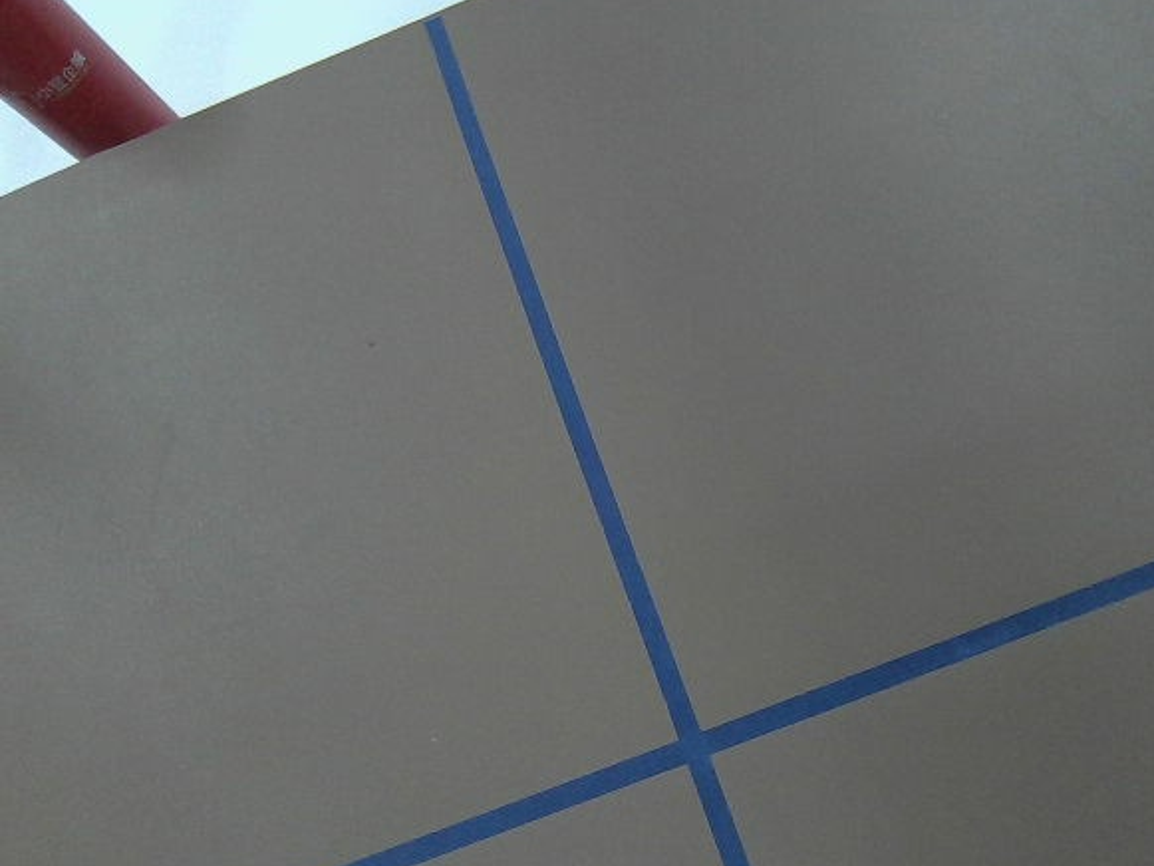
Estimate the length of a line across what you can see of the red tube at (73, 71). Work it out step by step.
Physical span ≈ 6.0 cm
Endpoints: (28, 117), (103, 42)
Span in the image = √((103 − 28)² + (117 − 42)²) = 106 px
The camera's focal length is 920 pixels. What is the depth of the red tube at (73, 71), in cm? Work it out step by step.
Distance from the camera = focal length × physical span / span in the image = 920 × 6.0 / 106 = 52.1 cm
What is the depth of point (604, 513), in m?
0.421
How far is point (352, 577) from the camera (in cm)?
43.0
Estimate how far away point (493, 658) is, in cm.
41.3
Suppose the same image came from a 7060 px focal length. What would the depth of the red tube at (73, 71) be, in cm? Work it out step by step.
Distance from the camera = focal length × physical span / span in the image = 7060 × 6.0 / 106 = 399.6 cm
